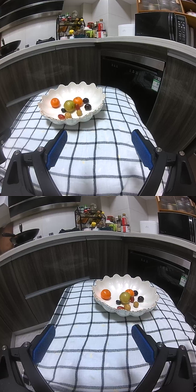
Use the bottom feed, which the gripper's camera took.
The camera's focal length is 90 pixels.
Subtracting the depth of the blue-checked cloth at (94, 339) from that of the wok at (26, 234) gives 9 in.
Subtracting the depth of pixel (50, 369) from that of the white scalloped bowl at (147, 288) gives 10 in.
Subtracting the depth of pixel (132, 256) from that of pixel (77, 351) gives -22 in.
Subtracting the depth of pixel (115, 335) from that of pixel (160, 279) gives 13 in.
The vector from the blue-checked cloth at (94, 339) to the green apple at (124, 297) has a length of 8 in.
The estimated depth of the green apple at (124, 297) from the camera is 14 in.
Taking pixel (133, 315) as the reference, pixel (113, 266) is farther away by 22 in.
